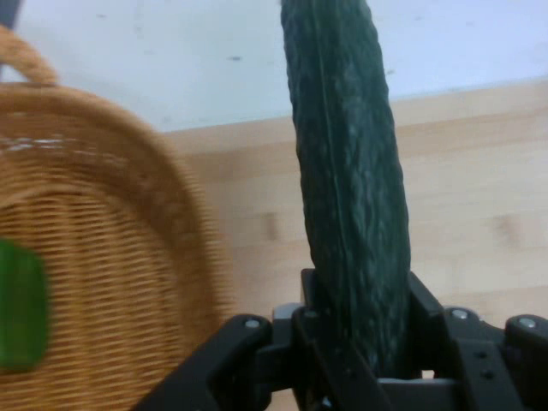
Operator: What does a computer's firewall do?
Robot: A firewall monitors network traffic and blocks connections that aren't allowed.
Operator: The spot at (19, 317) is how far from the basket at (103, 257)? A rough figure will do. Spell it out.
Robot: Sixty-three millimetres.
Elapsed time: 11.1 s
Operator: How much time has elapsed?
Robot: The elapsed time is 11.1 s.
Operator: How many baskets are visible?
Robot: There is one basket visible.
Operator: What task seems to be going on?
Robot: The robot seems to be moving a cucumber to or from a wicker basket.
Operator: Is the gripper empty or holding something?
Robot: The gripper is holding something.
